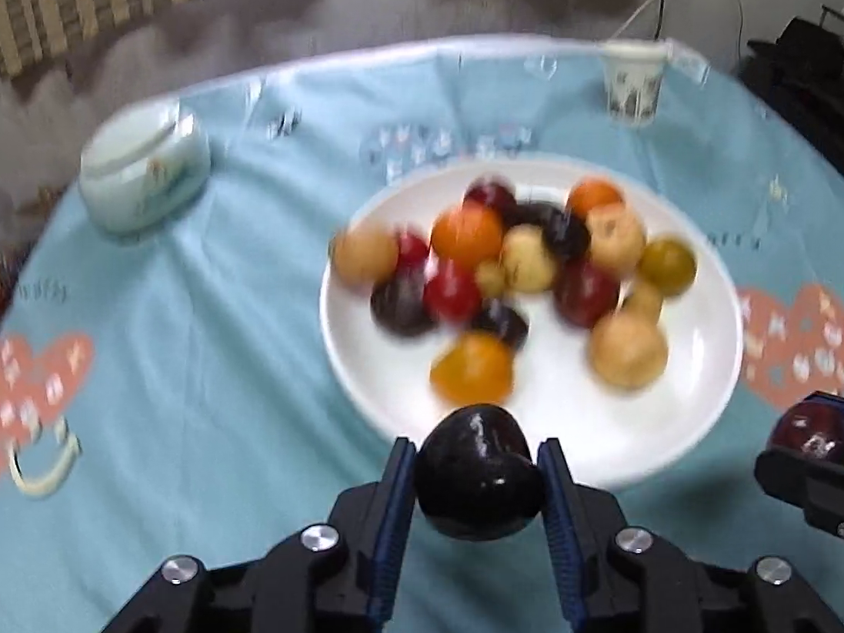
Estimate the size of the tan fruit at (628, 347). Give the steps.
Real size ≈ 4.1 cm
Edges: (617, 387), (638, 314)
Apparent size = sqrt((638 - 617)^2 + (387 - 314)^2) = 76 px
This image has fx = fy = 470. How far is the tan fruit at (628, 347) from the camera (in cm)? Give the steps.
Distance from the camera = focal length * real size / apparent size = 470 * 4.1 / 76 = 25.4 cm
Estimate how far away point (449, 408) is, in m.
0.250
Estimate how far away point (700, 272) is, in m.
0.294
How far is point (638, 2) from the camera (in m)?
0.924
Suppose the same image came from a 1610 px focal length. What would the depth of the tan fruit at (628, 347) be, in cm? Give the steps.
Distance from the camera = focal length * real size / apparent size = 1610 * 4.1 / 76 = 86.9 cm
